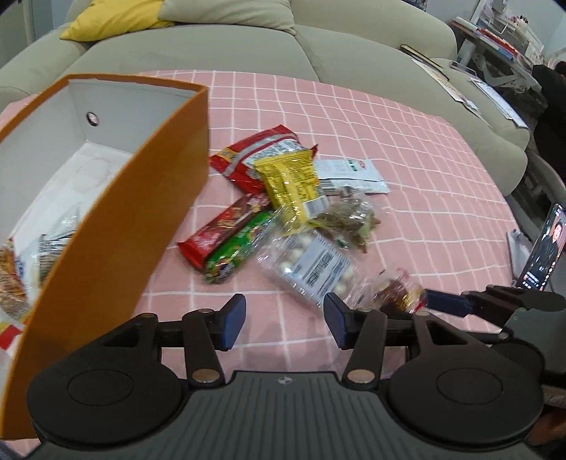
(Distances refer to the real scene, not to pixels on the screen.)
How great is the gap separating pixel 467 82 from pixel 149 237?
4.334ft

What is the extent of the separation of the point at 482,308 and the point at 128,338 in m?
0.23

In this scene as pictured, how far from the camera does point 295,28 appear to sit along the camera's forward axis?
73.0 centimetres

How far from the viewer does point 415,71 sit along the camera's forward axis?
2.347ft

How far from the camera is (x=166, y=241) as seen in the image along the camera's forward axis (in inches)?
8.91

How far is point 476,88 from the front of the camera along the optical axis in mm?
794

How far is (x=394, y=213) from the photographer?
315 millimetres

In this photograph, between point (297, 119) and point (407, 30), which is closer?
point (297, 119)

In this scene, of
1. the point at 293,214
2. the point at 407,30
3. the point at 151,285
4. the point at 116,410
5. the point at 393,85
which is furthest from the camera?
the point at 407,30

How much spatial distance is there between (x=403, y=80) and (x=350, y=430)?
835mm

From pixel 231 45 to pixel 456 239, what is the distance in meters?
0.65

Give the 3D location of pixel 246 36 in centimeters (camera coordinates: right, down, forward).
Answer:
(-10.7, -55.9, 57.6)

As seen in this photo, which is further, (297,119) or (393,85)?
(393,85)

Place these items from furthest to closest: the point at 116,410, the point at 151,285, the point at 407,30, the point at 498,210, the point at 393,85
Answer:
the point at 407,30
the point at 393,85
the point at 498,210
the point at 151,285
the point at 116,410

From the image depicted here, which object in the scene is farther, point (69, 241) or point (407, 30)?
point (407, 30)

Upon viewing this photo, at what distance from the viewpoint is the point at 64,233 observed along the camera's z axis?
0.16 m

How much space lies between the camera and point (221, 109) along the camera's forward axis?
363 millimetres

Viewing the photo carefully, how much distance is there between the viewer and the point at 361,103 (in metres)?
0.46

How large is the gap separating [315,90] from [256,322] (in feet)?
1.42

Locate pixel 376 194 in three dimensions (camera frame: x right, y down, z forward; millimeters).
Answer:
(119, -54, 325)

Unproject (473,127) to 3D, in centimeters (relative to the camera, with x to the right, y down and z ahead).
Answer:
(62.6, -36.3, 65.3)

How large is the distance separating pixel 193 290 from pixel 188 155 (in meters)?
0.12

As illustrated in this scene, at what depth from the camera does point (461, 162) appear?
444 millimetres
